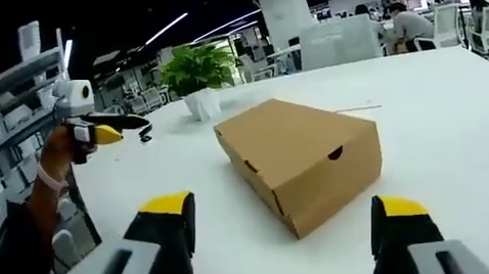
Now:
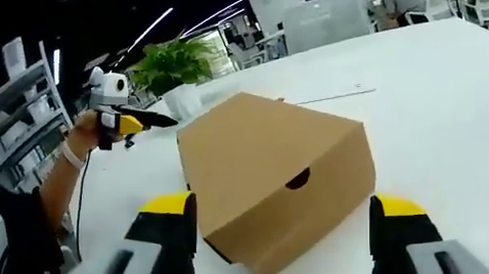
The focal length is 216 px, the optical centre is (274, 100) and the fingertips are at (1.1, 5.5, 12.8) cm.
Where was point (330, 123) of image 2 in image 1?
[351, 122]
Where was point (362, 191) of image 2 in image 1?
[372, 174]
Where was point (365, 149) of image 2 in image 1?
[376, 141]
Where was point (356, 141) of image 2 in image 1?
[369, 135]
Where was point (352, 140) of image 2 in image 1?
[367, 133]
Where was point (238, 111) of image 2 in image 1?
[272, 113]
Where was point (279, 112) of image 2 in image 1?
[307, 114]
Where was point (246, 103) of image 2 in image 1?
[278, 106]
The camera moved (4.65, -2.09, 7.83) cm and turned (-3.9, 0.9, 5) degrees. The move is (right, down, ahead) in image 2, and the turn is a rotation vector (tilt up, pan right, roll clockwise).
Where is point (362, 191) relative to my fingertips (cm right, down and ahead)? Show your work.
Match in image 1: (372, 174)
Lens distortion: large, but it mostly cancels out here
With the camera's turn undone = (372, 174) rotated by (3.9, -0.9, -5) degrees = (371, 149)
Parallax in y = 149 - 191 = -42 px
Pixels from centre = 149 - 100 = 49 px
Depth = (focal length * move down - pixels from centre * move ahead) / parallax = (216 * (-2.09) - 49 * 7.83) / (-42) = (-451.44 - 383.67) / (-42) = -835.11 / (-42) = 19.9 cm
Right of the camera: about 9.2 cm
Down from the camera: about 9.6 cm
Offset = (right, down, depth) - fingertips = (9.2, 9.6, 19.9) - (1.1, 5.5, 12.8) = (8.1, 4.1, 7.1) cm
Between the fingers? no
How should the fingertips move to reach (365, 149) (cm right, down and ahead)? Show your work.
Match in image 1: (376, 141)
Lens distortion: large, but it mostly cancels out here
With the camera's turn undone = (376, 141) rotated by (3.9, -0.9, -5) degrees = (373, 117)
Parallax in y = 117 - 149 = -32 px
Pixels from centre = 117 - 100 = 17 px
Depth = (focal length * move down - pixels from centre * move ahead) / parallax = (216 * (-2.09) - 17 * 7.83) / (-32) = (-451.44 - 133.11) / (-32) = -584.55 / (-32) = 18.3 cm
Right of the camera: about 8.3 cm
Down from the camera: about 4.5 cm
Offset = (right, down, depth) - fingertips = (8.3, 4.5, 18.3) - (1.1, 5.5, 12.8) = (7.2, -1.0, 5.5) cm
Between the fingers? no
